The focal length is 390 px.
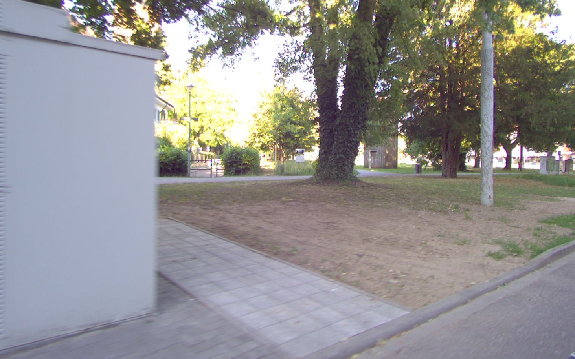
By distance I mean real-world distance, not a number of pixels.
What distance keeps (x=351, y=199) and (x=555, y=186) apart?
13.7 m

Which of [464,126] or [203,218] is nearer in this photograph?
[203,218]

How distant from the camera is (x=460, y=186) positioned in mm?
16277

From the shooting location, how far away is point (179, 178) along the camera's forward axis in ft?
57.1

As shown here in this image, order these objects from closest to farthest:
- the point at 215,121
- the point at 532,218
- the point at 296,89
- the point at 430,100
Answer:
the point at 532,218, the point at 430,100, the point at 296,89, the point at 215,121

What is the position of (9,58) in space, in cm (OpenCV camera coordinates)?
(-201, -84, 269)

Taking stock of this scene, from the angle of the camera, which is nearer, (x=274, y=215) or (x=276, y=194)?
(x=274, y=215)

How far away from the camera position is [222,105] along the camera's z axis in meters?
68.6

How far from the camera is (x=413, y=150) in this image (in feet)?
134

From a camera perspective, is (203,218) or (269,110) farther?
(269,110)

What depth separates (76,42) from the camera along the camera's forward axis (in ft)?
9.82

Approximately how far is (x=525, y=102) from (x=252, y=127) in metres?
27.0

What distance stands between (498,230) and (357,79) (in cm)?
657

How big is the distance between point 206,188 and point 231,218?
536 cm

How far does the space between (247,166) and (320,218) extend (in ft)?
58.0

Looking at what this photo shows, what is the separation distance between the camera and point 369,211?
9180 millimetres

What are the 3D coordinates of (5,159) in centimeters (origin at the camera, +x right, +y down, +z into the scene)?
(-202, -14, 270)

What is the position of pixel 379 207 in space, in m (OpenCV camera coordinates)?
(2.24, 0.65, 9.65)

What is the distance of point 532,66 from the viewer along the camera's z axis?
19.7 meters

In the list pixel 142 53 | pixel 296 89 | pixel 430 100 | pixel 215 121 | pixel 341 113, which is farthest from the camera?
pixel 215 121

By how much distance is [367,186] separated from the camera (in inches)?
508

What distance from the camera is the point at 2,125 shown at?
8.79 ft

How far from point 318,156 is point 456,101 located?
11.6 m
